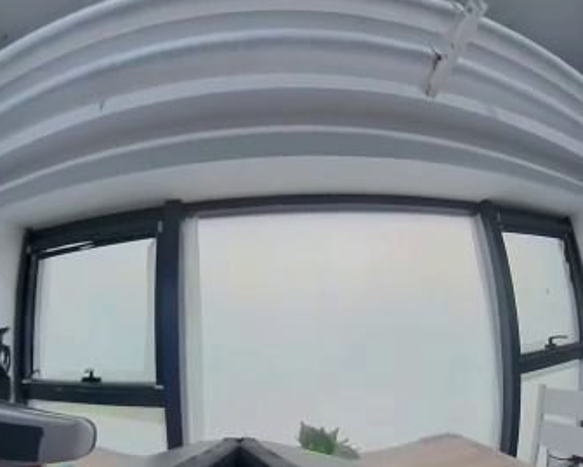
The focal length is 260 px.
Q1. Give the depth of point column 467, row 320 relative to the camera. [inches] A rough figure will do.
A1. I'd say 48 in.

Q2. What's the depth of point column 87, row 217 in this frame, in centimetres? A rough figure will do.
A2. 115 cm from the camera.

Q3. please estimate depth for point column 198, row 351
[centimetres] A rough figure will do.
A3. It's 102 cm away.

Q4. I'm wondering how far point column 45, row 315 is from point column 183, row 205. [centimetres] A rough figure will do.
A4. Approximately 94 cm.

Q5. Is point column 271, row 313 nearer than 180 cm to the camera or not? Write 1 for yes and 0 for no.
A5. 1

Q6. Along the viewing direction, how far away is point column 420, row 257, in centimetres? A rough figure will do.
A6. The depth is 132 cm.

